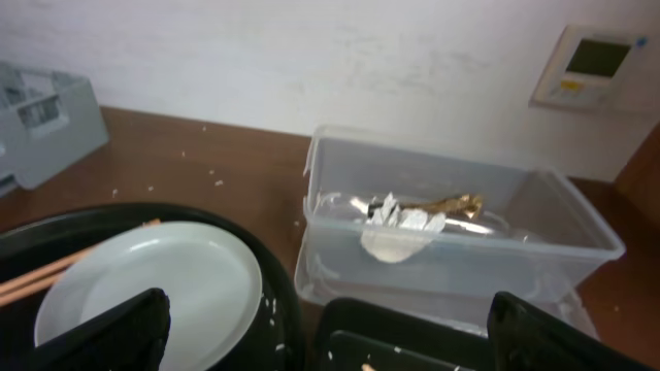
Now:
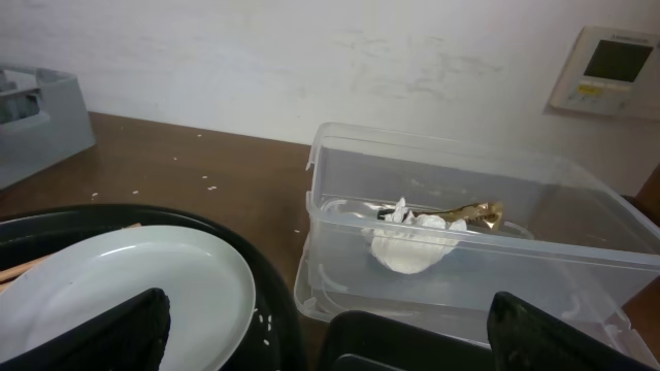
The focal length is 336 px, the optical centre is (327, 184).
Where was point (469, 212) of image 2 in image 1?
[451, 204]
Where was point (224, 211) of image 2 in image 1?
[231, 205]
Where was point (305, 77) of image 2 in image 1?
[303, 73]
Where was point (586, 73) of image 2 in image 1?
[568, 70]
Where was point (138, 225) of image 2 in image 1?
[158, 221]
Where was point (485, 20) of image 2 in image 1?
[473, 18]
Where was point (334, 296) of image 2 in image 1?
[328, 282]
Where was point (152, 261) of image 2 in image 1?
[172, 254]
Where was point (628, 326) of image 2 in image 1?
[579, 304]
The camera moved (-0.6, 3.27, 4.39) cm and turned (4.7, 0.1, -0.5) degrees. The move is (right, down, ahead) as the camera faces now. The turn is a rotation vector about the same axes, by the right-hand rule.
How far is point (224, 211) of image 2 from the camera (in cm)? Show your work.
Match in image 1: (231, 205)
Lens distortion: small
Without the rotation = (231, 205) rotated by (-4.7, -0.1, 0.5) degrees = (229, 232)
Shift in y = 232 - 211 = 21 px
Pixels from centre = 232 - 184 = 48 px
Depth = (focal length * move down - pixels from centre * move ahead) / shift = (336 * 3.27 - 48 * 4.39) / 21 = (1098.72 - 210.72) / 21 = 888 / 21 = 42.3 cm
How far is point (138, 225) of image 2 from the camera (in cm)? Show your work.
Match in image 1: (158, 221)
Lens distortion: small
Without the rotation = (158, 221) rotated by (-4.7, -0.1, 0.5) degrees = (155, 248)
Shift in y = 248 - 225 = 23 px
Pixels from centre = 248 - 184 = 64 px
Depth = (focal length * move down - pixels from centre * move ahead) / shift = (336 * 3.27 - 64 * 4.39) / 23 = (1098.72 - 280.96) / 23 = 817.76 / 23 = 35.6 cm
